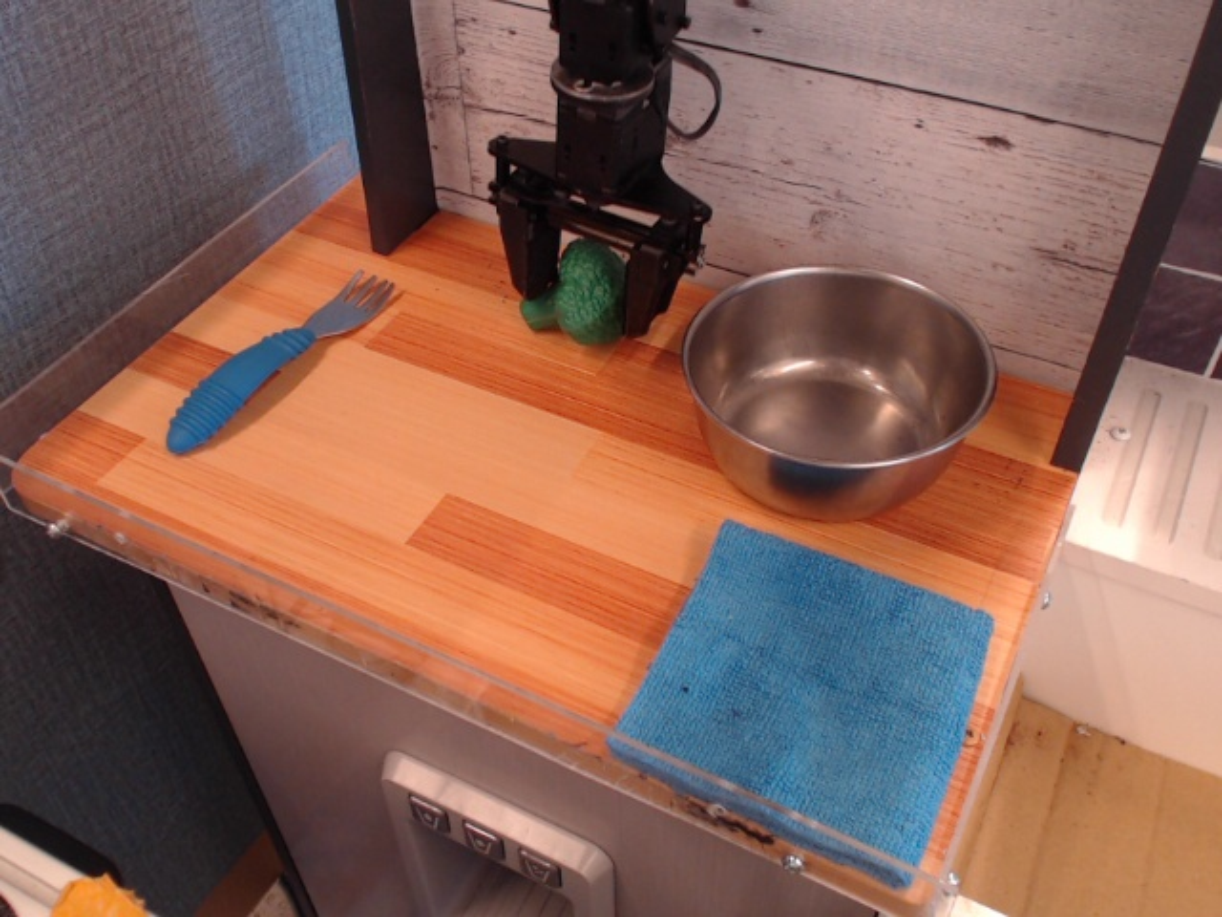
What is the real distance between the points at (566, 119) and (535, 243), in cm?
7.2
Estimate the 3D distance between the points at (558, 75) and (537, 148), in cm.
5.1
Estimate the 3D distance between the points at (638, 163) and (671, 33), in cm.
5.6
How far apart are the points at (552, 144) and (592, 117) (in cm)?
4.9
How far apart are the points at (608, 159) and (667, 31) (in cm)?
5.2
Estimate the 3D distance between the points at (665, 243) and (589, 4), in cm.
9.8
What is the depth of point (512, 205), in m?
0.490
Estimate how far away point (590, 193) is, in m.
0.467
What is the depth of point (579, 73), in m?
0.435
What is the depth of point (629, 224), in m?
0.485
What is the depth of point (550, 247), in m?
0.527
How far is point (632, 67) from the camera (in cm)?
43.2
